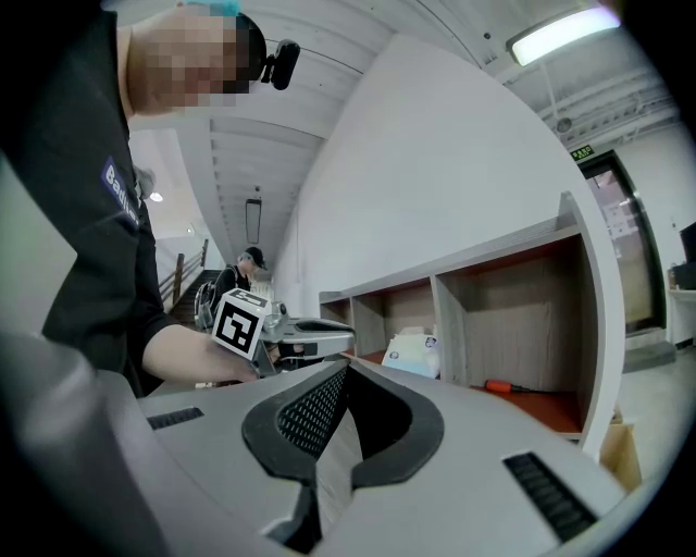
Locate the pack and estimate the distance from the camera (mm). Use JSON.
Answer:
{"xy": [411, 350], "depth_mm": 333}

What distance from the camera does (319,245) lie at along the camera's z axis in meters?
1.212

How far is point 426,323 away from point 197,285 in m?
5.056

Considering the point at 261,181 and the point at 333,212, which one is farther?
the point at 261,181

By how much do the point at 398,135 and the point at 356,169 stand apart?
1.038ft

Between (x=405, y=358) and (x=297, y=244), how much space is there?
1.717 meters

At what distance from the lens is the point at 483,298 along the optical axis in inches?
12.06

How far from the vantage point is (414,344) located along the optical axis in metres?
0.338

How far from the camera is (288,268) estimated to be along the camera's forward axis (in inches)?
85.49

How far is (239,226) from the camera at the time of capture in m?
2.384

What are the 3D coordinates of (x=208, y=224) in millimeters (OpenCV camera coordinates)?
(-2068, -768, 1918)

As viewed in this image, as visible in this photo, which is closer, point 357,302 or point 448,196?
point 448,196

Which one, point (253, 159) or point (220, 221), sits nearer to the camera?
point (253, 159)

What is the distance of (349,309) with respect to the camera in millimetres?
782

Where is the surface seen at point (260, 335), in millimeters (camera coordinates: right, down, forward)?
(-108, 71, 179)

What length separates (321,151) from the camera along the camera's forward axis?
134.4cm

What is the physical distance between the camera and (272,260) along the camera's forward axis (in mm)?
3662

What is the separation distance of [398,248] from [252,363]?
0.516 metres
